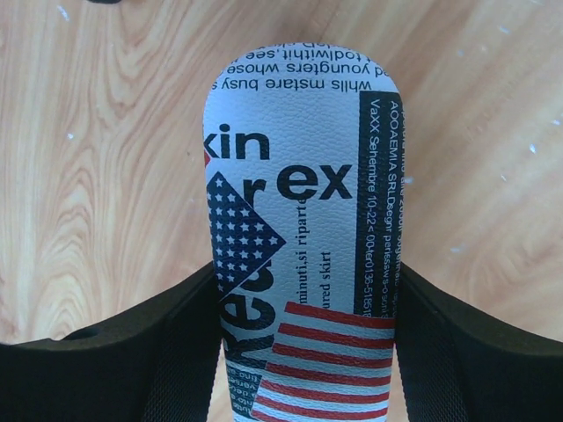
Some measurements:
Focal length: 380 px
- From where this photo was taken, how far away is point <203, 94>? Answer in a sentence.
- The depth is 177 mm.
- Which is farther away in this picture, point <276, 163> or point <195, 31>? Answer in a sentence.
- It's point <195, 31>.
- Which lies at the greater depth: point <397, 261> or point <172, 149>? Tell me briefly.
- Point <172, 149>.
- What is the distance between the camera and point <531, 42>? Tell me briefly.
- About 122 mm.
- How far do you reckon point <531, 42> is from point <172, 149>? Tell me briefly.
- About 162 mm apart.
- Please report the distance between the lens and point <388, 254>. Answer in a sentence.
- That's 108 mm.
